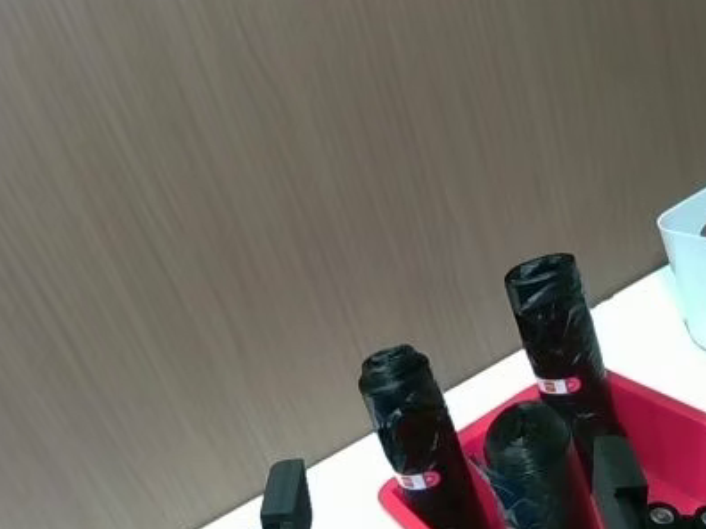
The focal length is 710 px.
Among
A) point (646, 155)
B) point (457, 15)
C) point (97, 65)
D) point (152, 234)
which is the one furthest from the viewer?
point (646, 155)

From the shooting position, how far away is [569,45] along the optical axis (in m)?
0.621

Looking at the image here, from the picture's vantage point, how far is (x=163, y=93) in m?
0.510

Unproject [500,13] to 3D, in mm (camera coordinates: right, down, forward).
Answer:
(126, -217, 589)

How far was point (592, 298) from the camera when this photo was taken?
27.40 inches

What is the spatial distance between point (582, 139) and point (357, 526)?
398mm

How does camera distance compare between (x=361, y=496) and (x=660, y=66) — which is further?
(x=660, y=66)

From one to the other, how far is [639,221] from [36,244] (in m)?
0.546

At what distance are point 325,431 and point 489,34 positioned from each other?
14.61 inches

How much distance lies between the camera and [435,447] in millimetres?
395

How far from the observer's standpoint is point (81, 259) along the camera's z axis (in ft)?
1.695

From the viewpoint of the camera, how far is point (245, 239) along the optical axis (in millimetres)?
556

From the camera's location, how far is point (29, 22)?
472mm

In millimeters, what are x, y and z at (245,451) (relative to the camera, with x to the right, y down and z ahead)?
(-88, 154, 595)

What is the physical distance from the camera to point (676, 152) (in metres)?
0.695

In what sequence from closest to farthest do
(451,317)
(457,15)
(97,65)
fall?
(97,65) < (457,15) < (451,317)

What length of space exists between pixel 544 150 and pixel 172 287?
0.348m

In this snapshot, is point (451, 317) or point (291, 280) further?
point (451, 317)

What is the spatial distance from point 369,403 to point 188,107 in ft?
0.860

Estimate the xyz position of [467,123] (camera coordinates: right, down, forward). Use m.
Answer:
(0.100, -0.122, 0.601)

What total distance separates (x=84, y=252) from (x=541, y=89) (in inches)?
15.86

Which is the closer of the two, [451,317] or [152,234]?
[152,234]

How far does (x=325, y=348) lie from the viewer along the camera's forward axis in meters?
0.600
